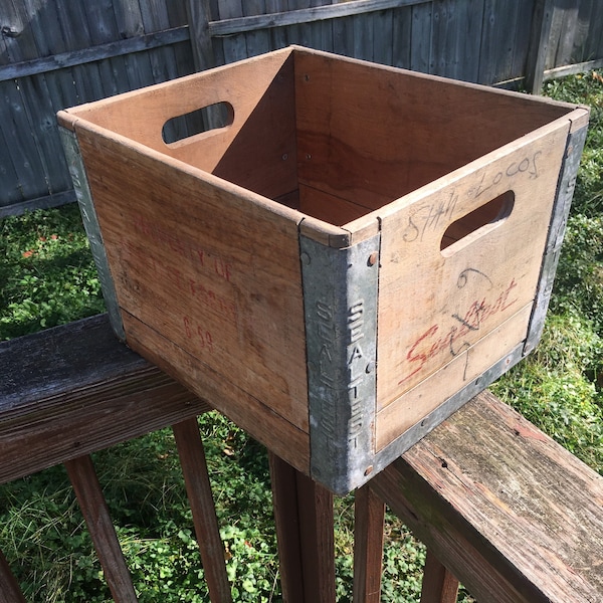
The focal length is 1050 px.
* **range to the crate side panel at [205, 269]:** 97.0 centimetres
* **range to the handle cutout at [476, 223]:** 120.2 centimetres
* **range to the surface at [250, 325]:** 95.6 centimetres
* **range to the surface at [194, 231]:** 95.5 centimetres
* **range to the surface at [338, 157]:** 134.0 centimetres
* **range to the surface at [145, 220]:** 100.9 centimetres
